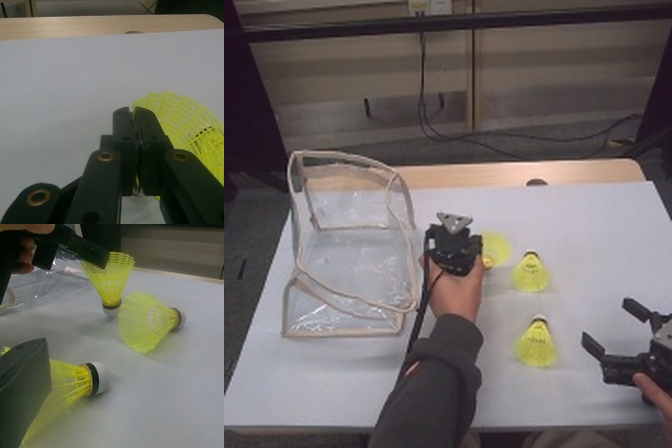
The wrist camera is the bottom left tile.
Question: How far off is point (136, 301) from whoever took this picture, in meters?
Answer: Roughly 0.254 m

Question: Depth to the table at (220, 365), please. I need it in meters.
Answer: Roughly 0.213 m

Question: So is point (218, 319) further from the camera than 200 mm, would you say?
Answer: Yep

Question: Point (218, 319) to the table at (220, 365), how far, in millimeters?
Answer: Roughly 104 mm

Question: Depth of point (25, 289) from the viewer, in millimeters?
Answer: Roughly 458 mm

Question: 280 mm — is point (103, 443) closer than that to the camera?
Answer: Yep

